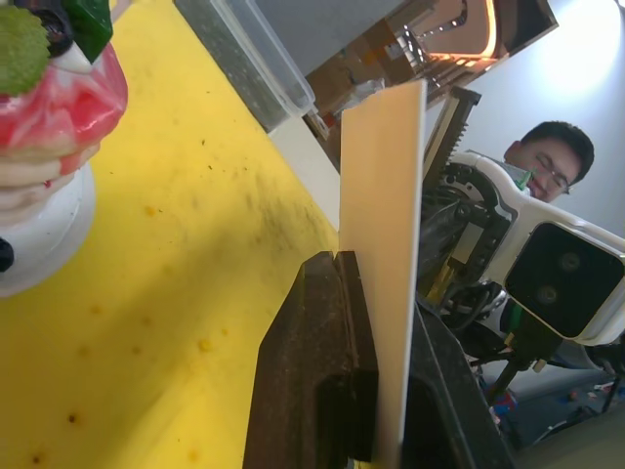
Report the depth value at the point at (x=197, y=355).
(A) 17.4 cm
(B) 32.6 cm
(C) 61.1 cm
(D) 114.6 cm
(A)
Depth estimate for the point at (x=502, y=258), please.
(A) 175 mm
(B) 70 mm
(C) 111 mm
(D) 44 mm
(A)
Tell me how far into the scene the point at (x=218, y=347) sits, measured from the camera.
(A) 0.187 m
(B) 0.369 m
(A)
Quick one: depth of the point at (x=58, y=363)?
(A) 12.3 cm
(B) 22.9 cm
(A)
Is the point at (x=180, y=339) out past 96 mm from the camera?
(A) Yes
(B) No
(A)
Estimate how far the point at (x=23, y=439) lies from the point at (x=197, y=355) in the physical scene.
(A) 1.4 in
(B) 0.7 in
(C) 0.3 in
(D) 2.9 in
(D)
